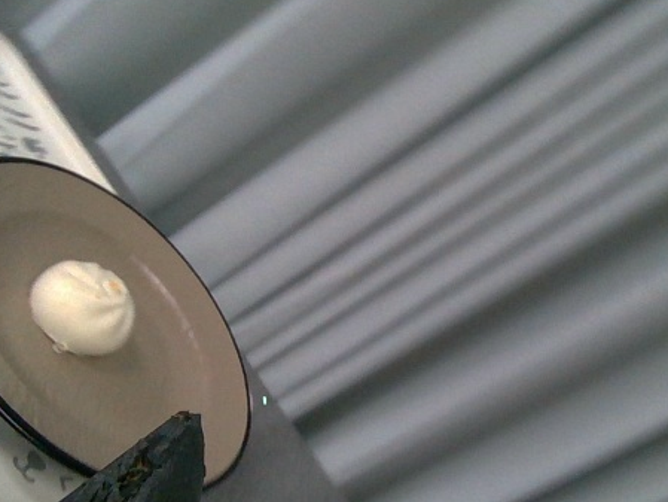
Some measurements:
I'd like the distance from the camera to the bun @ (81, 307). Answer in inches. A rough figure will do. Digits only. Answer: 13
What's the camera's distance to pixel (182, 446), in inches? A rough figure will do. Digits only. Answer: 4
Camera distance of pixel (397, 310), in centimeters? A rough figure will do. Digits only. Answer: 54
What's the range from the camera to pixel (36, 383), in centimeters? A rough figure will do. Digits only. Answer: 31
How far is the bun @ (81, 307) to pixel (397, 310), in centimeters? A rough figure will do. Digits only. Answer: 29
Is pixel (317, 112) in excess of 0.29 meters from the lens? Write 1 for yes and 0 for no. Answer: 1
